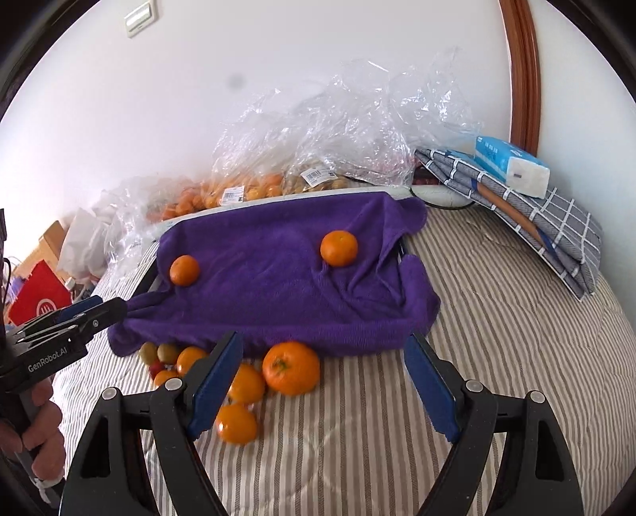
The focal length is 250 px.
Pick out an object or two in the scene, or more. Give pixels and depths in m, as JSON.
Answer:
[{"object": "striped bed", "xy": [456, 298], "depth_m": 0.216}]

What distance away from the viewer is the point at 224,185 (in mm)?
430

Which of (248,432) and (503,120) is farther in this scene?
(503,120)

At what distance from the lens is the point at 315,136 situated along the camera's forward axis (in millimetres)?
374

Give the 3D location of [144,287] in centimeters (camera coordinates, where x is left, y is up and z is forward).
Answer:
(24.0, -2.3, 26.6)

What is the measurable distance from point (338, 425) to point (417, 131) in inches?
13.34

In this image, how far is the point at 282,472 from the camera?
129 mm

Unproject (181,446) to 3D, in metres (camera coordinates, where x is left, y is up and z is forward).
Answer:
(0.037, -0.046, 0.044)

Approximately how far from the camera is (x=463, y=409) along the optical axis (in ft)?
0.202

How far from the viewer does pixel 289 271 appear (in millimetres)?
271

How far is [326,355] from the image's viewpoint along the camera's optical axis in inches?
7.48

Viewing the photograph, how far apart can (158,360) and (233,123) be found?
0.420 m

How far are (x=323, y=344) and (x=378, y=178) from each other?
245mm

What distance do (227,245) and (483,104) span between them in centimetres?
58.6

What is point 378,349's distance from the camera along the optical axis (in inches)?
7.20

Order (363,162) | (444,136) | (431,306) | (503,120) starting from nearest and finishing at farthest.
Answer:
(431,306) → (444,136) → (363,162) → (503,120)

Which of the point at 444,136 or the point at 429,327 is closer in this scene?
the point at 429,327

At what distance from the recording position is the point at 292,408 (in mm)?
169
